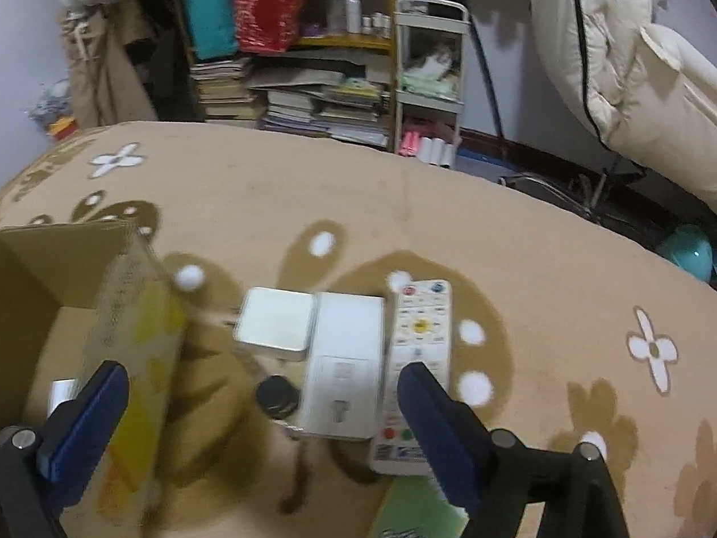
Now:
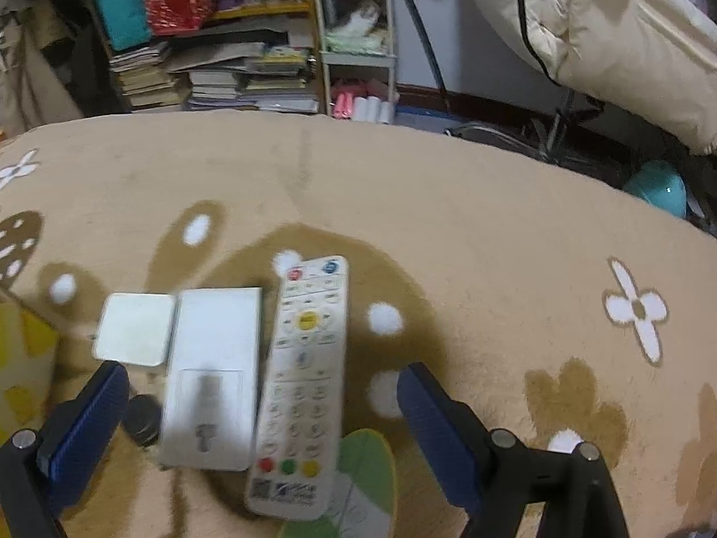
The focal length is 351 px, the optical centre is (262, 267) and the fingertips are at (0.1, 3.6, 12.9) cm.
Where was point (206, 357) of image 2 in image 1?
[341, 347]
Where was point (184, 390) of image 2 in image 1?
[323, 372]
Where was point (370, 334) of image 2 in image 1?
[461, 342]
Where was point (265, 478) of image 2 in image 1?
[387, 444]
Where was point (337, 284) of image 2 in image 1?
[443, 301]
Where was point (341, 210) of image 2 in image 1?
[438, 243]
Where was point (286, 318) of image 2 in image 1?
[403, 323]
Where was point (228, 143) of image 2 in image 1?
[340, 172]
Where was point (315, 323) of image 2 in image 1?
[427, 328]
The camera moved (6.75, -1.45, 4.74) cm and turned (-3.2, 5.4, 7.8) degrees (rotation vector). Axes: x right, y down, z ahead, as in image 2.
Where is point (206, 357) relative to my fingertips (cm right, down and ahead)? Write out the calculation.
Match in image 1: (341, 347)
Lens distortion: small
Without the rotation = (341, 347) rotated by (3.2, -5.4, -7.8) degrees = (315, 317)
Shift in x = 315 - 206 = 109 px
Pixels from centre = 315 - 262 = 53 px
Depth = (focal length * move right - pixels from centre * move ahead) / shift = (351 * 6.75 - 53 * 4.74) / 109 = (2369.25 - 251.22) / 109 = 2118.03 / 109 = 19.4 cm
Right of the camera ≈ -3.2 cm
Down from the camera ≈ 5.1 cm
From the fingertips = (right, down, depth) - fingertips = (-3.2, 5.1, 19.4) - (0.1, 3.6, 12.9) = (-3.3, 1.5, 6.5) cm
Between the fingers? no
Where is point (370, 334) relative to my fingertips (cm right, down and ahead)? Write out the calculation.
Match in image 1: (461, 342)
Lens distortion: too large to triangulate
Depth by eye ≈ 18.9 cm
Right of the camera ≈ 6.1 cm
Down from the camera ≈ 3.7 cm
From the fingertips = (right, down, depth) - fingertips = (6.1, 3.7, 18.9) - (0.1, 3.6, 12.9) = (6.0, 0.1, 6.0) cm
Between the fingers? no
